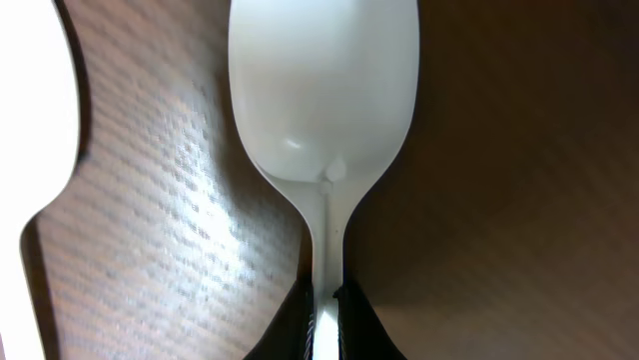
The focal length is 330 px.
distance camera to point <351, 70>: 65 mm.
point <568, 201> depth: 82 mm.
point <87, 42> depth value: 63 mm.
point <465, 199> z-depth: 81 mm.
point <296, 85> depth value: 66 mm.
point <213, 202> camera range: 81 mm.
